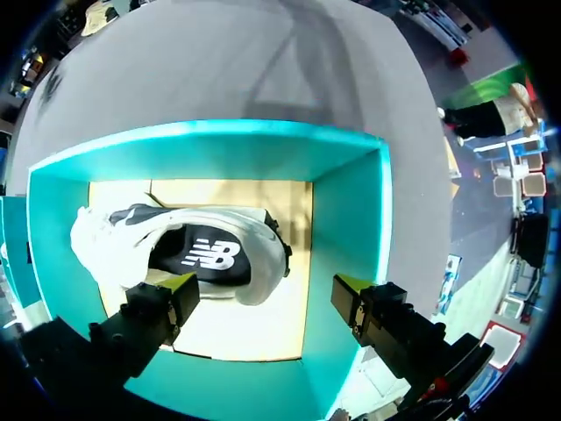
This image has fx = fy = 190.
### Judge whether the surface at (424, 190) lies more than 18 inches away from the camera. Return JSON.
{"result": false}

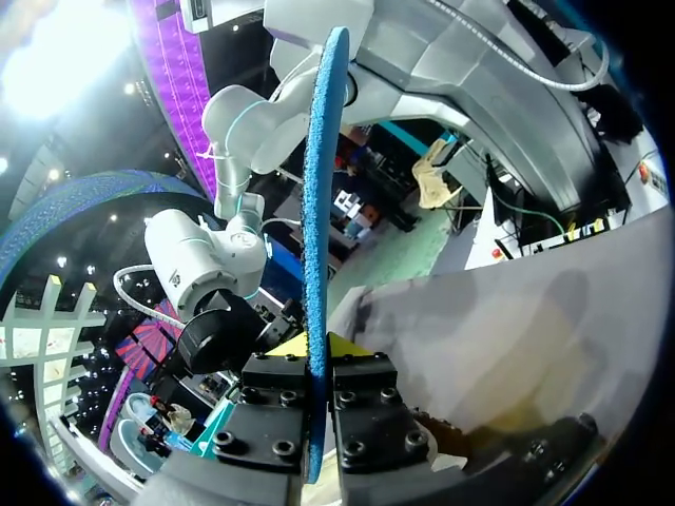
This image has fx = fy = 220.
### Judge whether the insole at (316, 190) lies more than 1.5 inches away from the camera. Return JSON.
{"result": true}

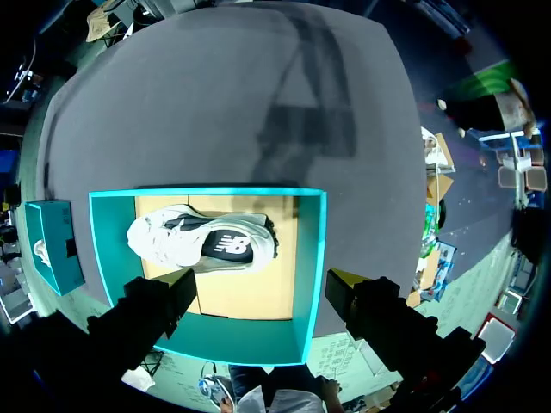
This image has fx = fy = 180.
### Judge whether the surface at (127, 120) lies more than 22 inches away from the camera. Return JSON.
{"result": false}

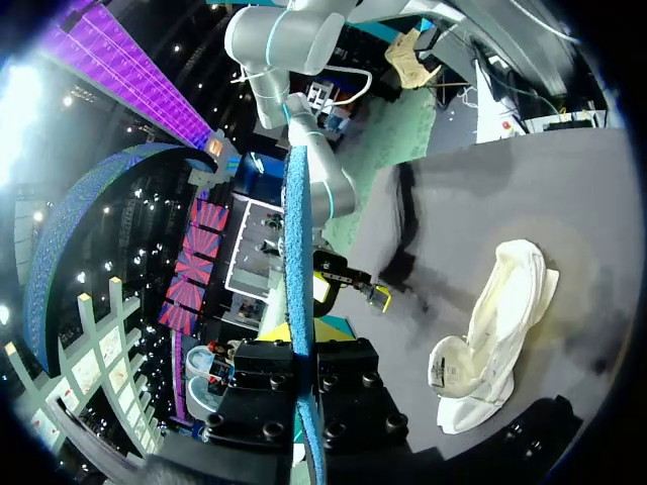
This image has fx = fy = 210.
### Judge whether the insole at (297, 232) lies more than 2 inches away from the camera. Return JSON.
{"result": true}

